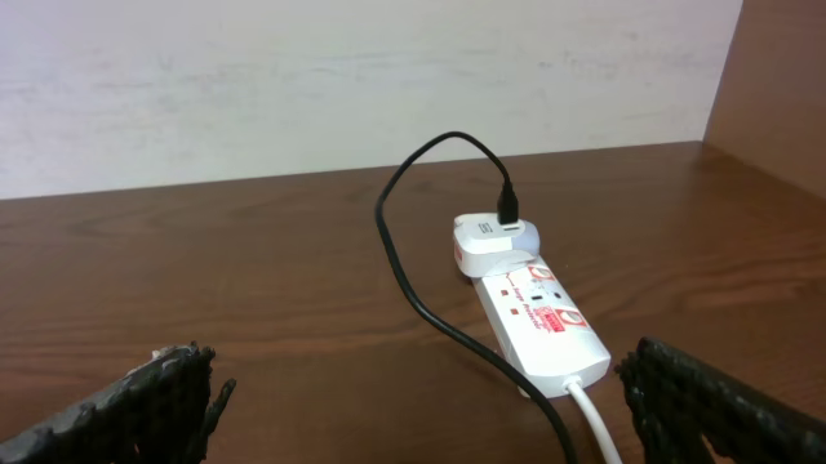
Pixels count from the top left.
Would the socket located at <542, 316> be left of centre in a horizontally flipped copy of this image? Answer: Yes
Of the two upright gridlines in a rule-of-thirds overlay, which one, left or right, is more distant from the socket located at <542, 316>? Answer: Left
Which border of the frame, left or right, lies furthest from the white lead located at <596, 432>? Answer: Left
